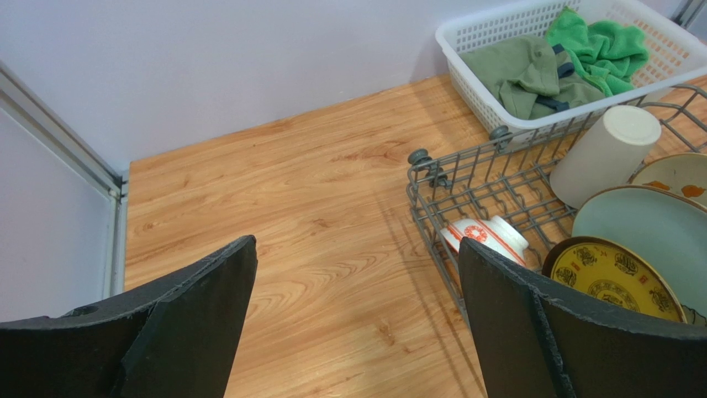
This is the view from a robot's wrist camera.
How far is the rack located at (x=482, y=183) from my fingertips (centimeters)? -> Looks like 44.4 cm.
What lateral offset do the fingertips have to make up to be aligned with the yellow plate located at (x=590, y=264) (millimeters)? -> 251 mm right or so.
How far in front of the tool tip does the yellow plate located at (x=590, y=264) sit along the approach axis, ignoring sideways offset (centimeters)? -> About 11.7 cm along the axis.
